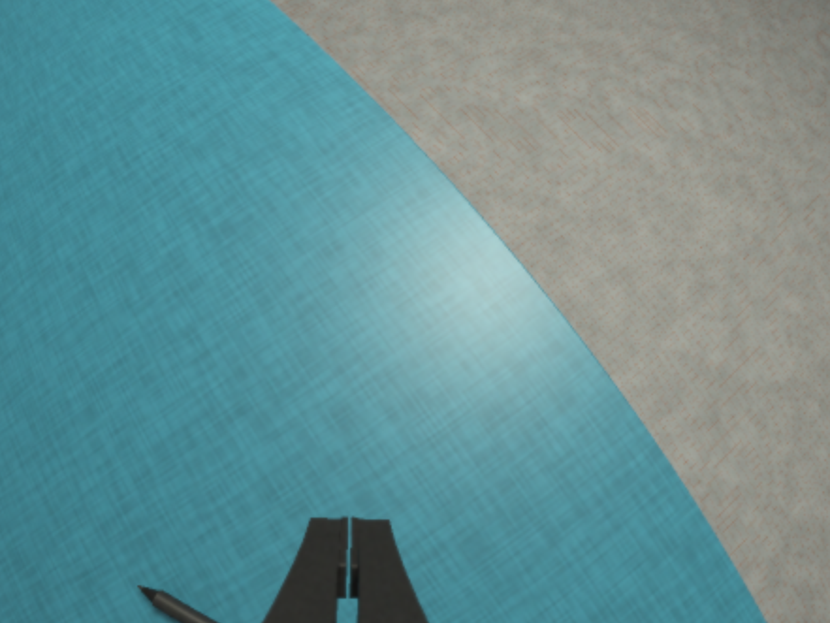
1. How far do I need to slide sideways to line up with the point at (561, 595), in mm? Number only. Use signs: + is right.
+128
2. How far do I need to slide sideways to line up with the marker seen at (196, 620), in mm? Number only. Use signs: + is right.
-96
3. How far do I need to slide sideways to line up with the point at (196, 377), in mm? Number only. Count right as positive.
-105
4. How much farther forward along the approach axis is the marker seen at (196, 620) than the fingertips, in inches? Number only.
6.4
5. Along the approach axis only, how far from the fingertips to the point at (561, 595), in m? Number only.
0.163
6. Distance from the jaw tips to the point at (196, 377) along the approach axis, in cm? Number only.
24.5
